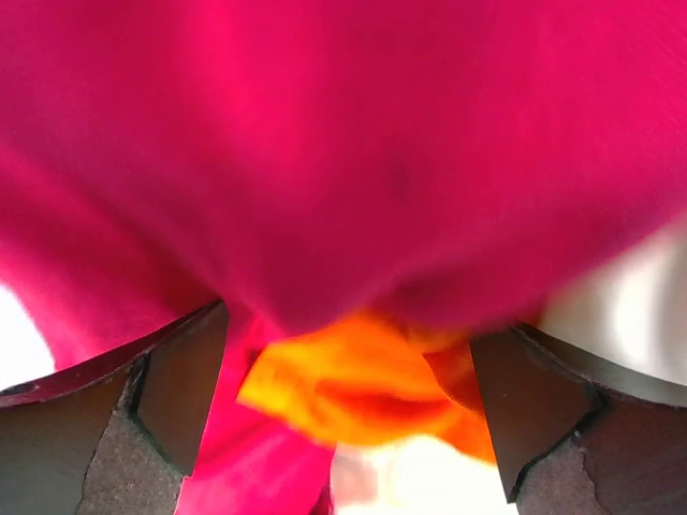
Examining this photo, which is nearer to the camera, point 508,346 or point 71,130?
point 508,346

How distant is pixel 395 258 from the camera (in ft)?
0.46

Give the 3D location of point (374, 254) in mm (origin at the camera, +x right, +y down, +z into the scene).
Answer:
(8, -2, 141)

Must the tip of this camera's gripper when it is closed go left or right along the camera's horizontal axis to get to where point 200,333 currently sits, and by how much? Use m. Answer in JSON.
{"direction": "left", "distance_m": 0.042}

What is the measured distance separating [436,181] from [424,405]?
0.315 ft

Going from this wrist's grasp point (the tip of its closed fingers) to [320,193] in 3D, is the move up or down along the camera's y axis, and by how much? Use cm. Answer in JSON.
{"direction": "up", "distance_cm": 4.0}

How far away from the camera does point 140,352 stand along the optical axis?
9.6 cm

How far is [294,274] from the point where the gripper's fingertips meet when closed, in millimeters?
22

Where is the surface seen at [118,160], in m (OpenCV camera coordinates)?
(-0.078, -0.033, 0.141)

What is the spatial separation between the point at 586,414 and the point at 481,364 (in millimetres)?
61

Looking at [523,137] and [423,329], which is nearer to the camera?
[523,137]

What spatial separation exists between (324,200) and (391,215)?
2.3 cm

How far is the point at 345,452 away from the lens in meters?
0.21

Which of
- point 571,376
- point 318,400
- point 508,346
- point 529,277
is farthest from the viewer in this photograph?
point 318,400

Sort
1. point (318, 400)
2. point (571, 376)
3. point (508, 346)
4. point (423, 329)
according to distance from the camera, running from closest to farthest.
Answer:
point (571, 376), point (508, 346), point (423, 329), point (318, 400)

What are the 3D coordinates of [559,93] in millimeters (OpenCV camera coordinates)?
(59, -46, 116)

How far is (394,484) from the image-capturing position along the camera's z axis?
21.6cm

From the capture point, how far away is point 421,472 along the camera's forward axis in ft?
0.70

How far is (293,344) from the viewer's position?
0.17 metres

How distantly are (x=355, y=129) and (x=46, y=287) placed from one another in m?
0.13

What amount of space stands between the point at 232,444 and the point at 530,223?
14.8cm

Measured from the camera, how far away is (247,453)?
18.0cm

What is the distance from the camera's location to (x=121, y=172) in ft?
0.47

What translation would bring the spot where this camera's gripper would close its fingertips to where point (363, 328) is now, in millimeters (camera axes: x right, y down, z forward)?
(7, 8, 13)

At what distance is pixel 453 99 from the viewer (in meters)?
0.12

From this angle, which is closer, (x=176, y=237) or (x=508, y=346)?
(x=508, y=346)

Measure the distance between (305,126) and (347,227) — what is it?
35 mm
